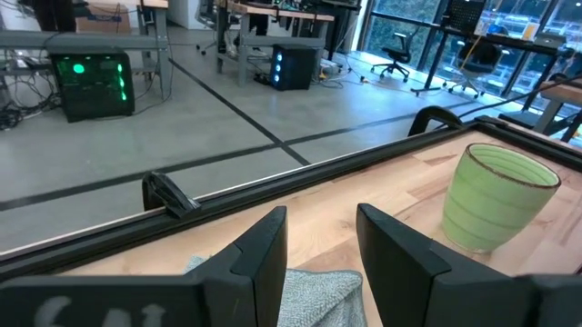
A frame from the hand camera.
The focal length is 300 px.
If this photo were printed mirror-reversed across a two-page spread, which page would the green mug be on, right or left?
left
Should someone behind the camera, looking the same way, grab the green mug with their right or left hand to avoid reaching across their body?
right
